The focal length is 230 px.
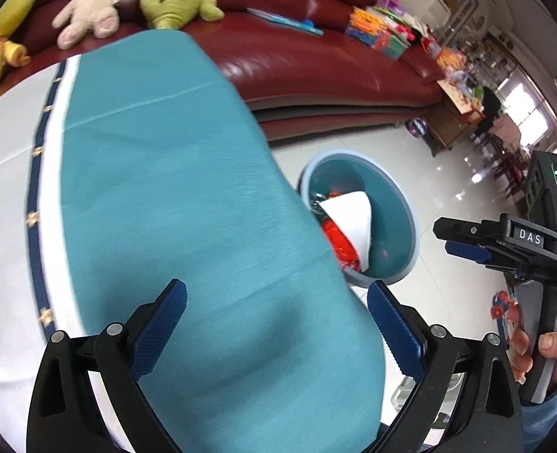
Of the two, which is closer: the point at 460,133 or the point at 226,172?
the point at 226,172

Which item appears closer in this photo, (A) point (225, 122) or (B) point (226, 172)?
(B) point (226, 172)

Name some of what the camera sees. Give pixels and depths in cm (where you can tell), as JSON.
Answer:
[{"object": "wrapper", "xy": [338, 243]}, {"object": "white paper", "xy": [353, 216], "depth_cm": 38.5}, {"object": "teal tablecloth", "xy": [169, 187], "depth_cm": 17.4}, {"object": "bin", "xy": [405, 209], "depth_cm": 37.6}]

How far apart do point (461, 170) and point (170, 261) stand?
2509 mm

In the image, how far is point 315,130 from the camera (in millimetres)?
823

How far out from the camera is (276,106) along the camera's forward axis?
56.8 cm

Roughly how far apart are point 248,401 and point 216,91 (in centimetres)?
30.3

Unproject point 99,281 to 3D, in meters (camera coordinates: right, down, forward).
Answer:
(-0.130, 0.041, 0.127)

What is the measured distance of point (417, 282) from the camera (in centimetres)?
89.3

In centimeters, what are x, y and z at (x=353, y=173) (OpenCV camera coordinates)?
(14.0, -9.8, 40.4)

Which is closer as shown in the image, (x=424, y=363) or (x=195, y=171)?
(x=424, y=363)

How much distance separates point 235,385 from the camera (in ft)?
0.429

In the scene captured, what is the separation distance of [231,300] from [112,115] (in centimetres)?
23.0

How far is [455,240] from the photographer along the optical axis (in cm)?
14.9

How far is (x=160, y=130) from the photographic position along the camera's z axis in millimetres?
193

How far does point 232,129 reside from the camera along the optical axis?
21.3 cm

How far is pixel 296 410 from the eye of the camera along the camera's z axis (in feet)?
0.439

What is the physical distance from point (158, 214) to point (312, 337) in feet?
0.500
